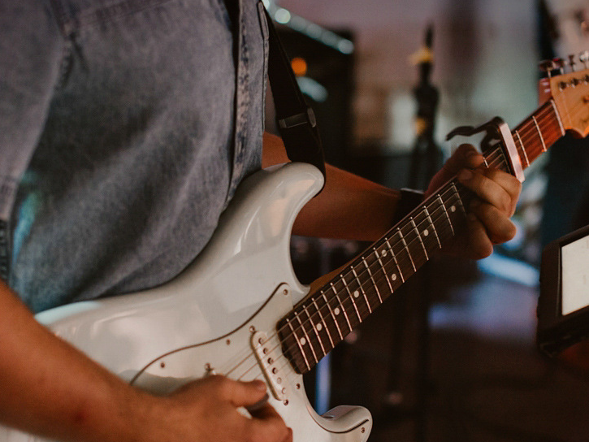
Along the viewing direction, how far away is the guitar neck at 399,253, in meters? 0.916 m.
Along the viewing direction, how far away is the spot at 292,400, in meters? 0.809 m.
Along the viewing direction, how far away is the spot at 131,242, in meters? 0.685 m.
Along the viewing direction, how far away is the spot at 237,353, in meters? 0.759 m.
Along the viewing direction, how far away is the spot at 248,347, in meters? 0.768 m.
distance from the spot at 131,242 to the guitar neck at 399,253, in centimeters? 38.5 cm.
